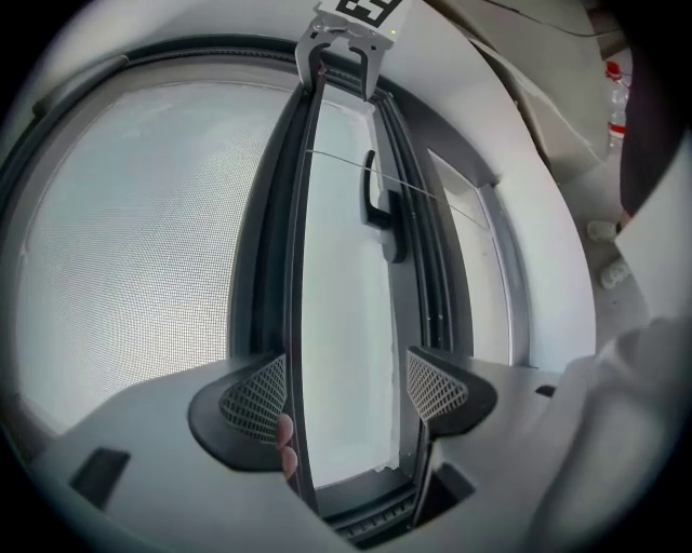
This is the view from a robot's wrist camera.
what is distance of the point at column 496, row 310 to the camera 49.4cm
Tell me: the point at column 313, row 345 or the point at column 424, row 237, which is nearer the camera? the point at column 313, row 345
does the camera sit more than 10cm from the point at column 309, row 328 yes
What is the distance between the camera and the point at column 371, row 293? 21.1cm
